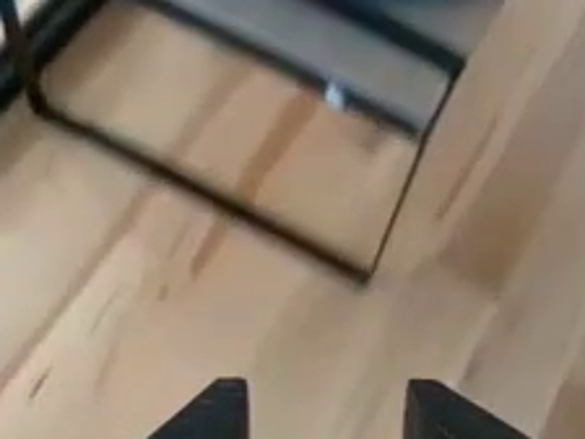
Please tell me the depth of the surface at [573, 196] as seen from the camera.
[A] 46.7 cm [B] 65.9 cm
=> A
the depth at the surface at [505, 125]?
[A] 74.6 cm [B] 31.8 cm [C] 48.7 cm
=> C
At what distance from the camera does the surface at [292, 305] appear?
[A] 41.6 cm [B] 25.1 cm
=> A
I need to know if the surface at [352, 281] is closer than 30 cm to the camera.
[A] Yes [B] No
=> B
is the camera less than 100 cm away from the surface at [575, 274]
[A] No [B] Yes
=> B
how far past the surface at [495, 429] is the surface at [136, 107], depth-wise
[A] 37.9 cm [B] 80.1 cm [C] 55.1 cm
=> A
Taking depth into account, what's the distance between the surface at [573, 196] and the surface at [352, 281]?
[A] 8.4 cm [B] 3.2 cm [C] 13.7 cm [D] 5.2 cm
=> C
